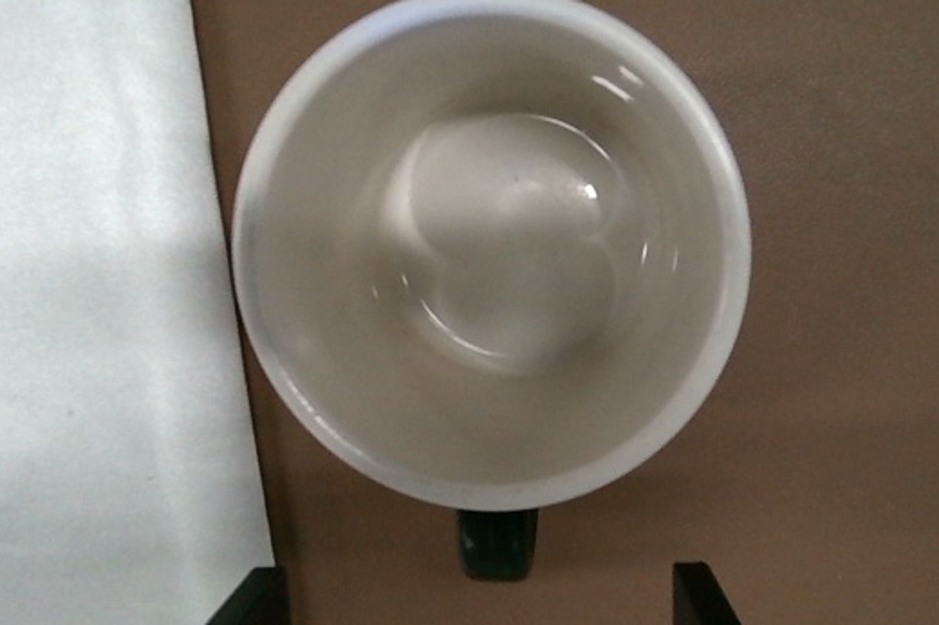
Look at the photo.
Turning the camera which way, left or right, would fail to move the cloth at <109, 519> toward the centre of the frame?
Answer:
Right
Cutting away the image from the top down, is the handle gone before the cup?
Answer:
No
